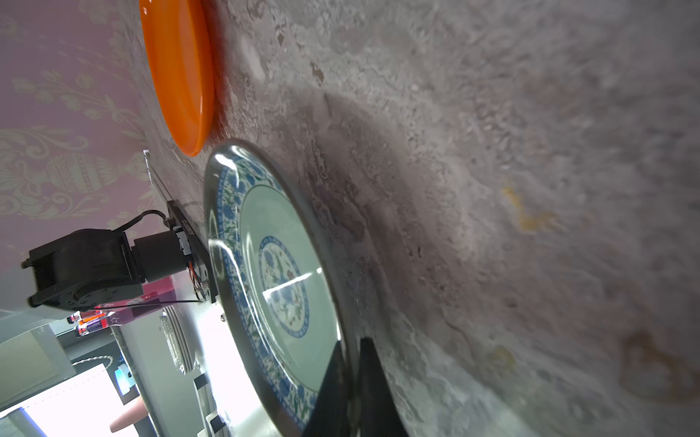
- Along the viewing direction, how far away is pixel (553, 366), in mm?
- 71 mm.
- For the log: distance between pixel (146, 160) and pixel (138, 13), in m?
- 0.339 m.
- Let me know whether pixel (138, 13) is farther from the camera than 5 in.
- Yes.
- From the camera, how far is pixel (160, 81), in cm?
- 24.4 cm.
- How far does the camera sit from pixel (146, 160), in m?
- 0.557 m.
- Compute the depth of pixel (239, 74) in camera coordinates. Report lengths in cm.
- 16.2 cm.
